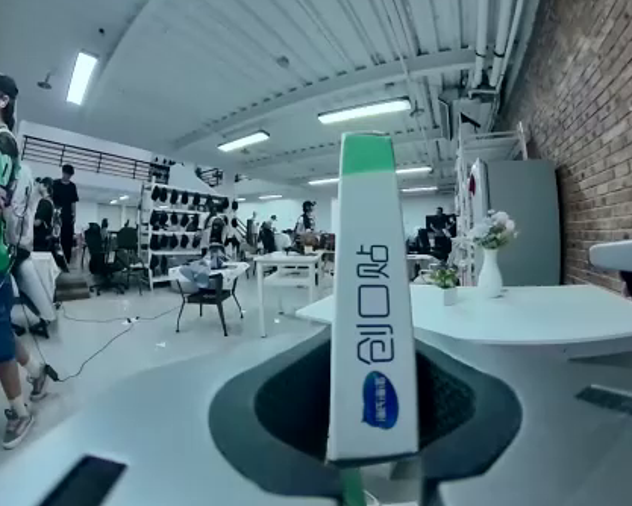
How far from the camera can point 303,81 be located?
7.727ft

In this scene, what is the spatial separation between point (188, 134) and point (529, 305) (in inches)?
208.74

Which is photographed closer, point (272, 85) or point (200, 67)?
point (200, 67)

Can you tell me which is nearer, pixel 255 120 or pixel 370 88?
pixel 370 88

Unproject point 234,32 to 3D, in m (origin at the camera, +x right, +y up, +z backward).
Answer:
(-0.890, 2.017, -1.562)

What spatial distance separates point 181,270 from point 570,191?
3.230 m

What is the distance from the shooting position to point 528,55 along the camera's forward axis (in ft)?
2.999

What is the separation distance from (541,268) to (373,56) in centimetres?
249.9

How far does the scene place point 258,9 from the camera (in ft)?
4.243

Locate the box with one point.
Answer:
(369, 308)

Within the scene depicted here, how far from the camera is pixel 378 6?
1.163m

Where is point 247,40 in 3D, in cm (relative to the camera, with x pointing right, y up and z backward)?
(-77.6, 202.4, -167.0)

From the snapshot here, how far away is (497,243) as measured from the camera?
2.426ft

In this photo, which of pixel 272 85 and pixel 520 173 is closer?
pixel 520 173

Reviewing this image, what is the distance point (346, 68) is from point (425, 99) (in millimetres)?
1243

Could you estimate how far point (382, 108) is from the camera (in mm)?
2234

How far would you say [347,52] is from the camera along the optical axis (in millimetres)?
1783

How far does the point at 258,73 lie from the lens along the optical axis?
2.218 meters
